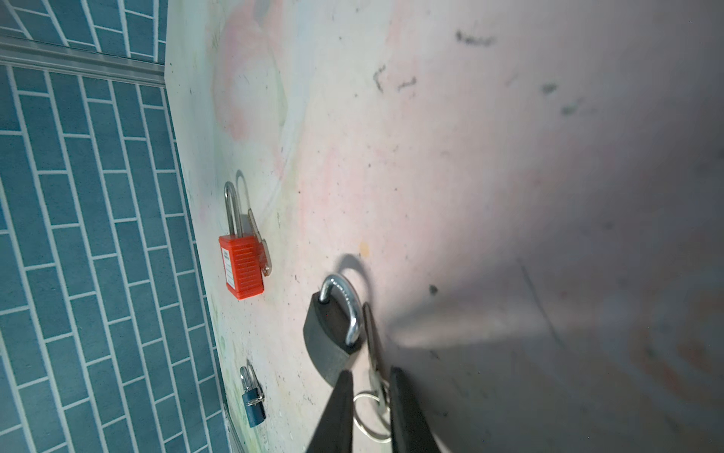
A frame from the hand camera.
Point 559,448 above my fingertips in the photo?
No.
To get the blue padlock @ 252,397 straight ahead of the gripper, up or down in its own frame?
Move the gripper down.
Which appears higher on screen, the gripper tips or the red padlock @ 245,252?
In the camera image, the red padlock @ 245,252 appears higher than the gripper tips.
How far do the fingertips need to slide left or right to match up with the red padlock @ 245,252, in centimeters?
Probably 9 cm left.
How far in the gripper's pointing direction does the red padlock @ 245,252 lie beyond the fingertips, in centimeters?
The red padlock @ 245,252: 11 cm.
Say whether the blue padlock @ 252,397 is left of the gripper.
yes
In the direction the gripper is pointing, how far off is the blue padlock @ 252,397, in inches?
5 in or so.
